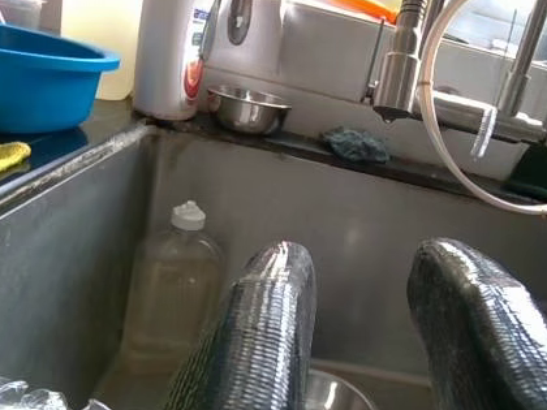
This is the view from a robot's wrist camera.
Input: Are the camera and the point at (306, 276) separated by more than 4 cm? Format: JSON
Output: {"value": true}
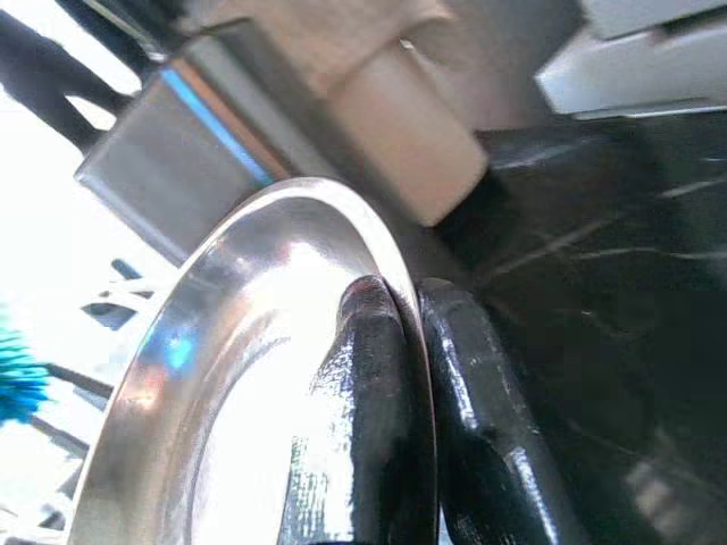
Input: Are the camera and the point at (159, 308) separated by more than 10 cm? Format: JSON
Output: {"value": true}
